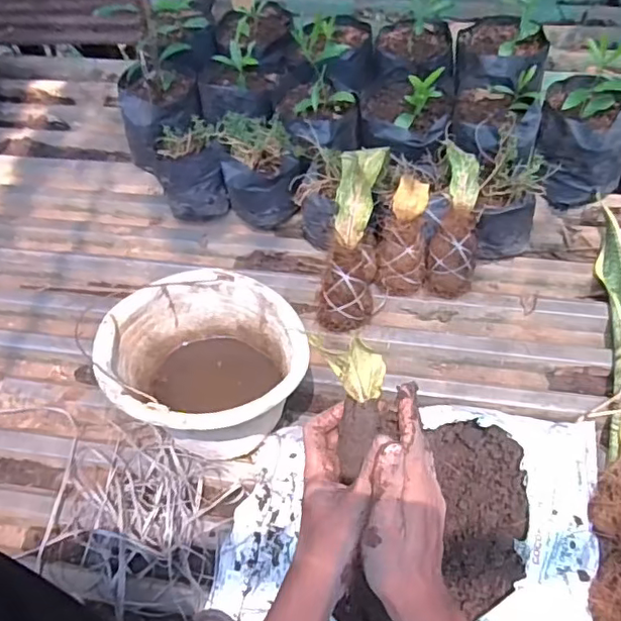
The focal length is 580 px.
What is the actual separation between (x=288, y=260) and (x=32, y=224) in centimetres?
49.6

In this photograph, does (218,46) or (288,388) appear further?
(218,46)

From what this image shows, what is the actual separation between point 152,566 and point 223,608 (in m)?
0.109

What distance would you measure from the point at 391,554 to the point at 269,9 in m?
1.077

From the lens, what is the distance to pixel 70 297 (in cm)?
96.8

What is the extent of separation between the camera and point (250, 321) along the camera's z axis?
79.5cm

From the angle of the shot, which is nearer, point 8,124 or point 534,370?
point 534,370

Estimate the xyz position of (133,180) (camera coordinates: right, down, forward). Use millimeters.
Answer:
(-339, -248, 1156)

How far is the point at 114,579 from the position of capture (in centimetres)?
69.1

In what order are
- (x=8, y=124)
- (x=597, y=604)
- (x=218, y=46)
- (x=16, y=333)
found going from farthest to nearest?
(x=8, y=124), (x=218, y=46), (x=16, y=333), (x=597, y=604)

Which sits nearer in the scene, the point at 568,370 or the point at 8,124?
the point at 568,370

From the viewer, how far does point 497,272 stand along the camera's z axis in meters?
0.946

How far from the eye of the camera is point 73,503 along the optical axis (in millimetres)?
779

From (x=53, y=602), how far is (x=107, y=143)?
995 mm

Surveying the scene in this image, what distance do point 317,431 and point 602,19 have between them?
1.244 m

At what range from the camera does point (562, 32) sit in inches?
49.14

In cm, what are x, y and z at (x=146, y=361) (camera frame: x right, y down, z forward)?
(-22.1, 7.2, 79.8)

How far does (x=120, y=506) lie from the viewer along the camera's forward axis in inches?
29.62

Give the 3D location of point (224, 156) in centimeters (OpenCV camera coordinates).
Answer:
(-14.4, -26.0, 101.4)

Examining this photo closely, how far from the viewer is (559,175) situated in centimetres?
95.0

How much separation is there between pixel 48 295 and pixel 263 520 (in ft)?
1.800

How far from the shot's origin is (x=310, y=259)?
999mm

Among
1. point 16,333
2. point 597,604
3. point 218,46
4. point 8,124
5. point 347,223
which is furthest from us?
point 8,124
